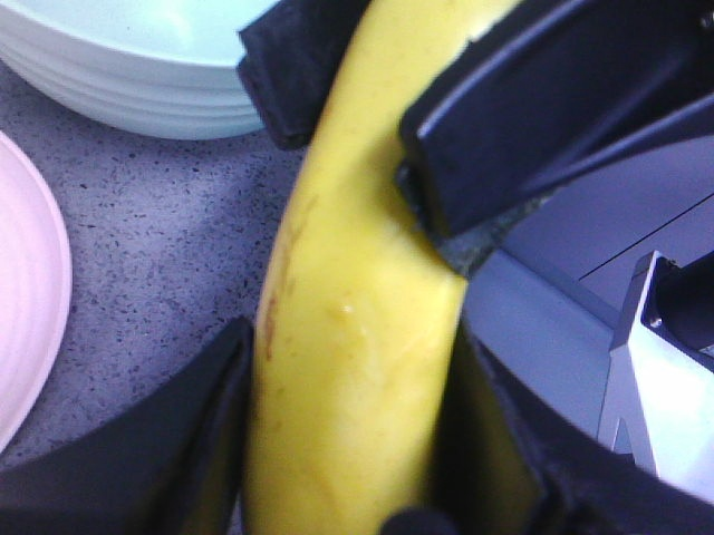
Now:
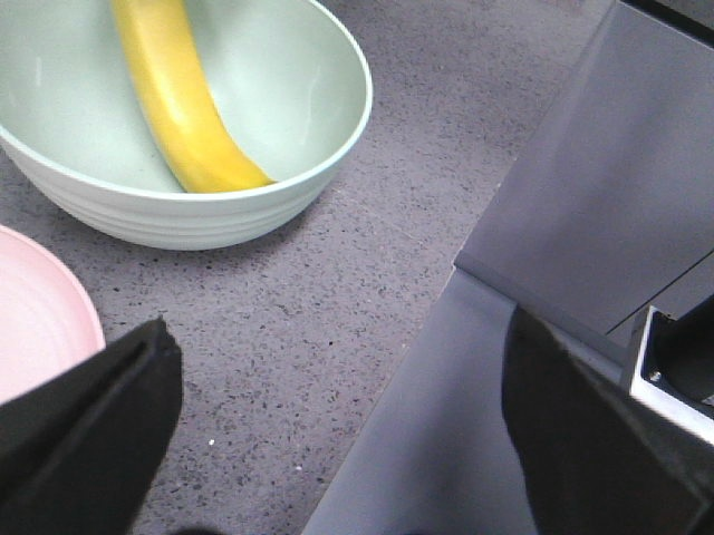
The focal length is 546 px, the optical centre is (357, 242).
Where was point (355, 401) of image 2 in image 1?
hidden
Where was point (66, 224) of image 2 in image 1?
[22, 103]
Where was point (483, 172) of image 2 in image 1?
hidden
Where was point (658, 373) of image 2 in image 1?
[659, 320]
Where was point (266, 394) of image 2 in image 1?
hidden
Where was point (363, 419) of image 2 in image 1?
hidden
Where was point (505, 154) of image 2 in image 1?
hidden
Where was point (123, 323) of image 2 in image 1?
[91, 226]
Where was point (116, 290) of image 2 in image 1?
[83, 187]
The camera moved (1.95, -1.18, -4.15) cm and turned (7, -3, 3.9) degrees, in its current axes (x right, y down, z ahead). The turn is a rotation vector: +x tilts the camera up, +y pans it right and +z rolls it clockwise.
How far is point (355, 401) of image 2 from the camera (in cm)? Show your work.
In image 1: hidden, so can't triangulate
Depth ≈ 29.2 cm
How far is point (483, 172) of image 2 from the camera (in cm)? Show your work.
In image 1: hidden, so can't triangulate
Depth ≈ 42.7 cm
